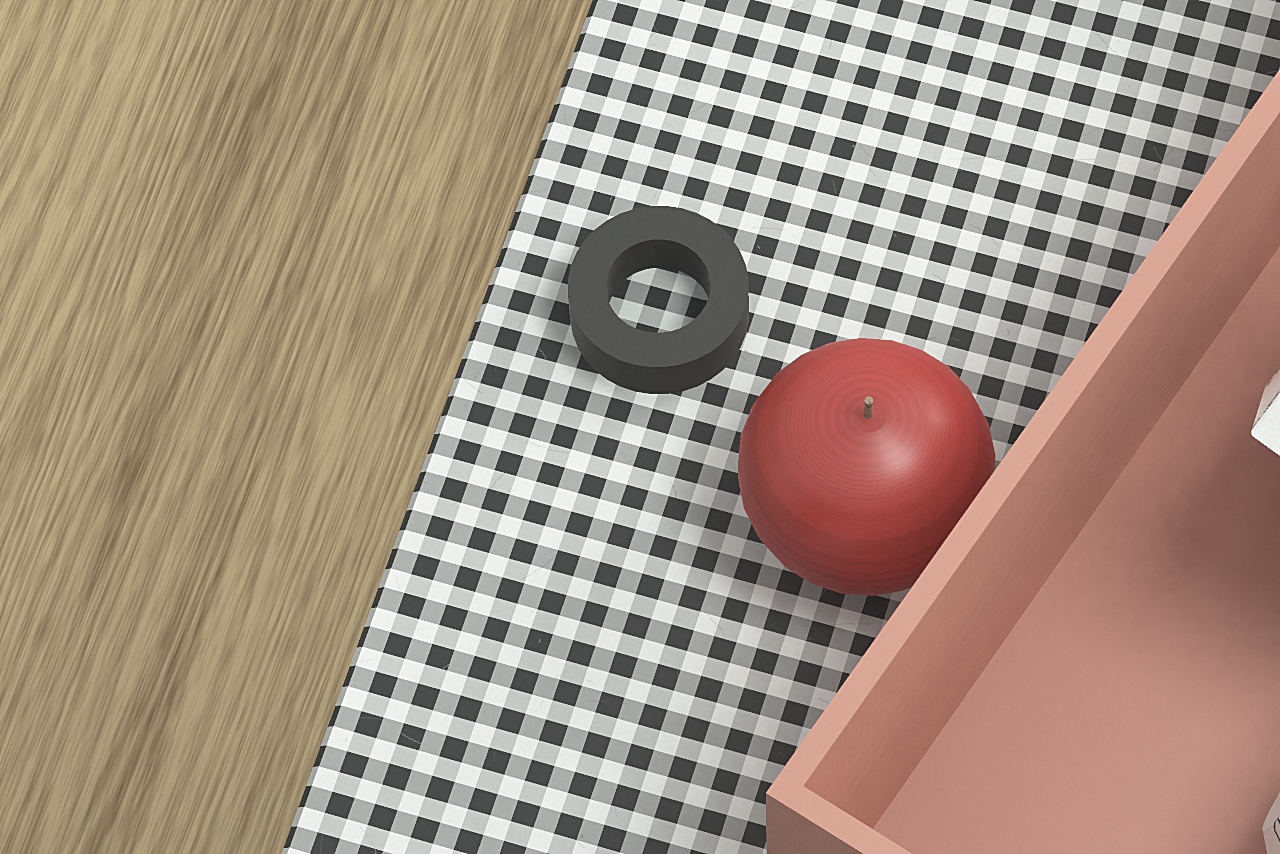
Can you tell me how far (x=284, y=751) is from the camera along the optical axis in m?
2.081

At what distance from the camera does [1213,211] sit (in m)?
1.371

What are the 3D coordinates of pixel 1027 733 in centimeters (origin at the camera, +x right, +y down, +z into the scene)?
(11.4, 9.0, 142.5)

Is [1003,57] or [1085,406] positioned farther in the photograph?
[1003,57]

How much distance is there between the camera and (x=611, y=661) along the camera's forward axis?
1.442m

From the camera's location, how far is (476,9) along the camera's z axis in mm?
2236

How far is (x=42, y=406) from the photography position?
84.84 inches

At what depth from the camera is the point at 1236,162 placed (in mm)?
1372

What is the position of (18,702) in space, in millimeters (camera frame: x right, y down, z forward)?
(-270, 120, 2094)

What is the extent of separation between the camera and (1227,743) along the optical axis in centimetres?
142.2

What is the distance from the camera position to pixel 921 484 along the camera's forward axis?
1.394m

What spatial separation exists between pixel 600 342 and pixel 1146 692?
0.643 feet

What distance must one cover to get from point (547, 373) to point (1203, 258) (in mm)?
213

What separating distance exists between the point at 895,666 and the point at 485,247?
0.888 m

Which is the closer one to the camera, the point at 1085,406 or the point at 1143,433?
the point at 1085,406

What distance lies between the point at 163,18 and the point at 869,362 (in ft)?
2.939

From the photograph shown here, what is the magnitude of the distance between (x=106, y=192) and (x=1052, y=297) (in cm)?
80.4

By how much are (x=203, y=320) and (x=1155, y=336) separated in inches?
33.51

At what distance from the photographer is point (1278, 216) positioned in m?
1.463

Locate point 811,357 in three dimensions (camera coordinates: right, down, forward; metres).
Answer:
(0.050, -0.020, 1.418)
